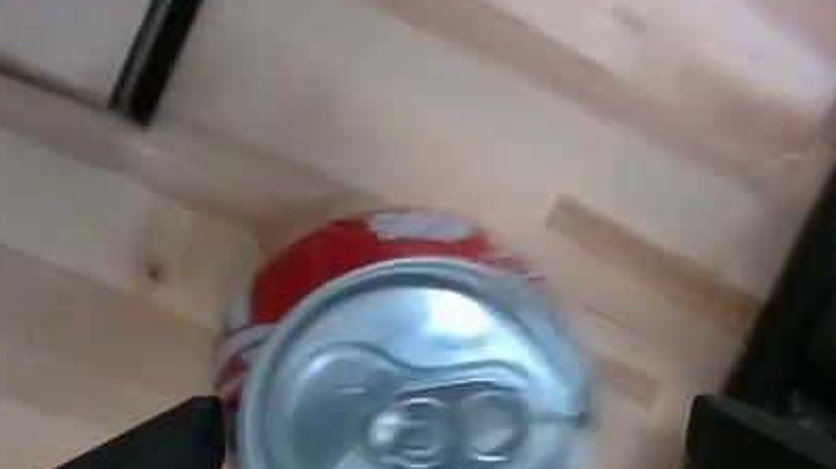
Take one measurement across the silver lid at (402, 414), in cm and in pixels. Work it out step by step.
Physical span ≈ 5.2 cm
Edges: (252, 371), (574, 463)
Span in pixels = sqrt((574 - 252)^2 + (463 - 371)^2) = 335 px
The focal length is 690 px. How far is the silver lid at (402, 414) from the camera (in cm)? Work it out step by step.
Depth = focal length * physical span / span in pixels = 690 * 5.2 / 335 = 10.7 cm
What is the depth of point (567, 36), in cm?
22.5
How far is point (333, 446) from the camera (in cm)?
10.4
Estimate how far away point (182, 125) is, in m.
0.205
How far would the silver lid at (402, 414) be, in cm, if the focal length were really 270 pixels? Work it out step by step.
Depth = focal length * physical span / span in pixels = 270 * 5.2 / 335 = 4.2 cm
